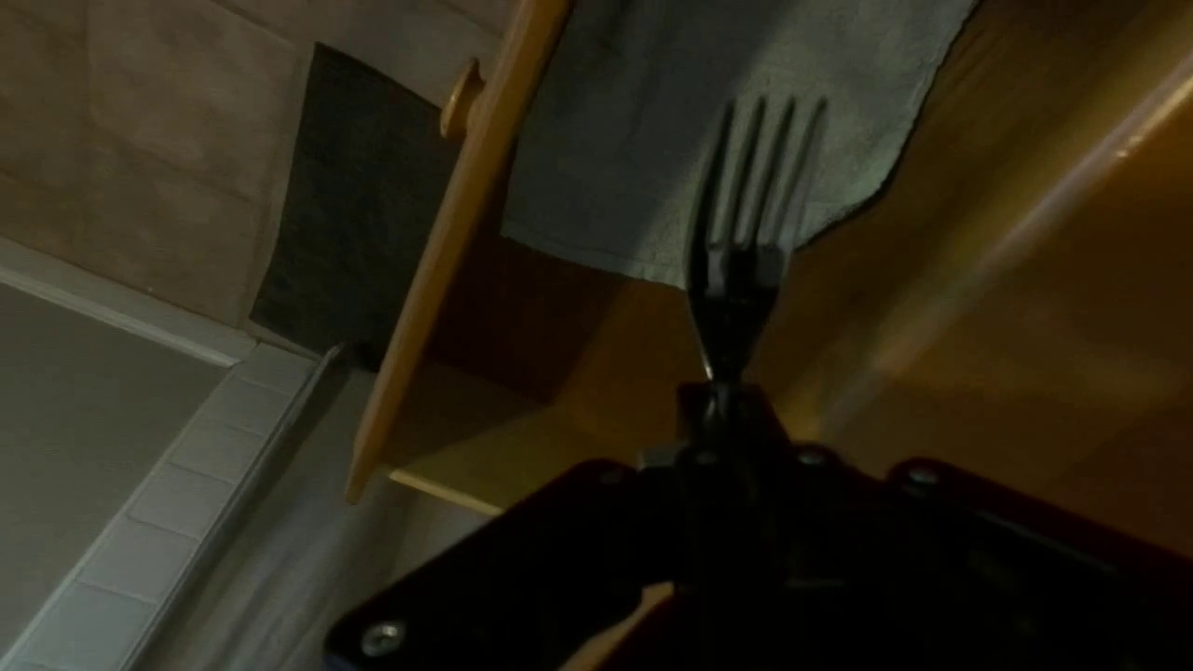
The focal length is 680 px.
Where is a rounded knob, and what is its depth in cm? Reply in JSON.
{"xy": [460, 98], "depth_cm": 35.5}
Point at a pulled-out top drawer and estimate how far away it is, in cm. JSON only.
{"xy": [424, 280], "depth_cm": 35.8}
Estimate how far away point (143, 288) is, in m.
1.37
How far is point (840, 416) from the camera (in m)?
0.24
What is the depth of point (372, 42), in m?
1.04
